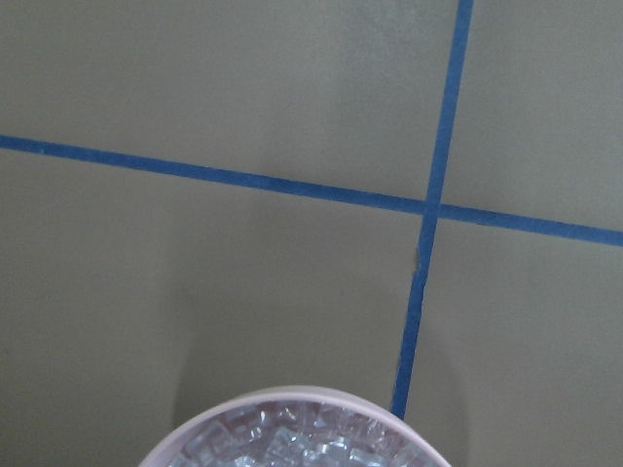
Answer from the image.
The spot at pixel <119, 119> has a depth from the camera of 33.0 cm.
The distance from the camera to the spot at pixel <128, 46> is 33.0 cm.
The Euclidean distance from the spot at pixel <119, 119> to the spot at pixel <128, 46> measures 5.4 cm.
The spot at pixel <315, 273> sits 31.8 cm from the camera.
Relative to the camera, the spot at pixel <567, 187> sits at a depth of 30.6 cm.
